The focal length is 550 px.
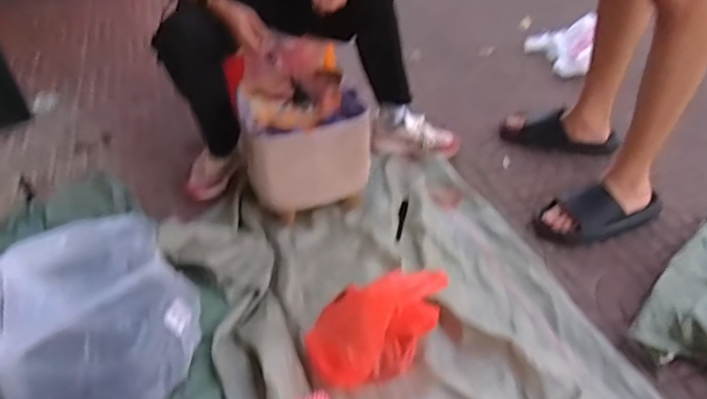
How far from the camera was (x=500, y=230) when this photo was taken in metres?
1.147

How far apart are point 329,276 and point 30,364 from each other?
52.5 cm

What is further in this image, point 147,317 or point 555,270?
point 555,270

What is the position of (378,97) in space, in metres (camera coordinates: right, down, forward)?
(0.059, -0.240, 1.291)

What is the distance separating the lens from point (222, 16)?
1.104 metres

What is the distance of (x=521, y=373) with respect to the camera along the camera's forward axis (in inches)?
34.81

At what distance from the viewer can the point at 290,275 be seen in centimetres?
107.2

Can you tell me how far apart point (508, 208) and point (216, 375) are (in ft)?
2.295

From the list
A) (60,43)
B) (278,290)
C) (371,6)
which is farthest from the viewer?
(60,43)

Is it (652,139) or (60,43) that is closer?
(652,139)

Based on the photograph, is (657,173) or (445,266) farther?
(657,173)

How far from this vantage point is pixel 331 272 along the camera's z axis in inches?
43.07

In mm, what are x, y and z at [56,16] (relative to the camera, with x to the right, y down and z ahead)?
(-1137, -701, 2093)

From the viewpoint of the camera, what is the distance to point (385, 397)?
2.906 ft

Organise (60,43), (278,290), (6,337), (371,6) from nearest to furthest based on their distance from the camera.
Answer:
(6,337), (278,290), (371,6), (60,43)

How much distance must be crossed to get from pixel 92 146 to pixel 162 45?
1.707ft

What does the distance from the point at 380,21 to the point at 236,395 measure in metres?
0.790

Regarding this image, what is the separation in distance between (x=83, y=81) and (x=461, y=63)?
1.201 metres

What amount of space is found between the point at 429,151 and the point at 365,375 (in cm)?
63.0

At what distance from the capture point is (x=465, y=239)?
1128 millimetres

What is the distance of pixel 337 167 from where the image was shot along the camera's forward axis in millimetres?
1098

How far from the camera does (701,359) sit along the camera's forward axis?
0.898 meters

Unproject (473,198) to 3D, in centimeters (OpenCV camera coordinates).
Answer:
(26.6, -0.2, 121.4)
